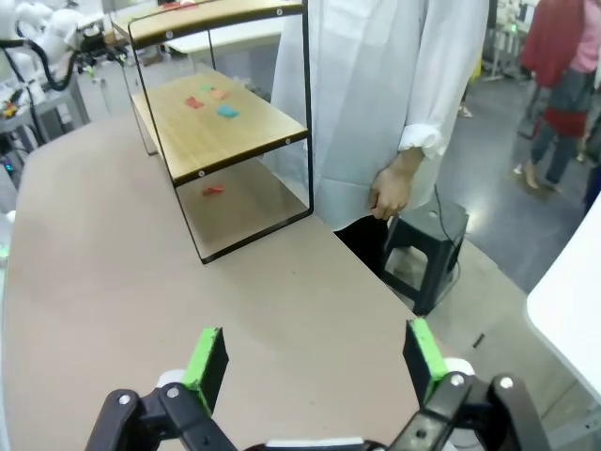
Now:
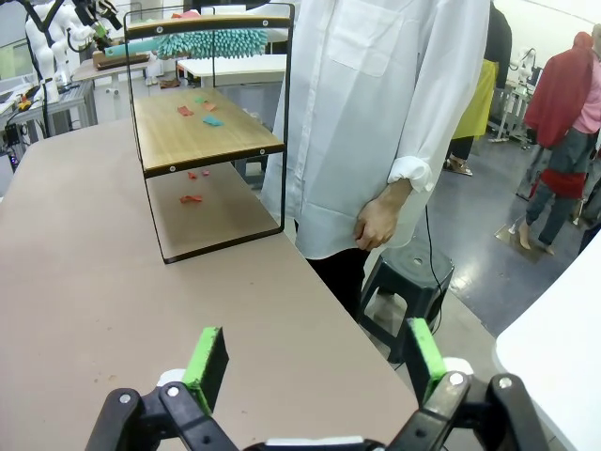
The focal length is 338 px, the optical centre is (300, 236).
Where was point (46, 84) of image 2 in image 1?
[29, 86]
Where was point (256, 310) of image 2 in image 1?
[305, 299]
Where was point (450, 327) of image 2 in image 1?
[469, 274]
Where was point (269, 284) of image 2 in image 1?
[311, 270]
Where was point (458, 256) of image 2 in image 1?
[469, 202]
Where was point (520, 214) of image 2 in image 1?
[524, 153]
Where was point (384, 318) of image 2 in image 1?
[404, 272]
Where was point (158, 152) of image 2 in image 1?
[182, 157]
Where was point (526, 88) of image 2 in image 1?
[515, 25]
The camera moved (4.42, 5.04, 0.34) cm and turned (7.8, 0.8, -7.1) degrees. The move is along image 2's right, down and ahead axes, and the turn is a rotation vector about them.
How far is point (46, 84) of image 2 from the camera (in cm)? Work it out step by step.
Match in image 1: (29, 86)
Lens distortion: too large to triangulate
Depth by eye ≈ 163.4 cm
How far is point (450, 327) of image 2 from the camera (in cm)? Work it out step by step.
Match in image 1: (469, 274)
Lens distortion: too large to triangulate
Depth by eye ≈ 151.9 cm
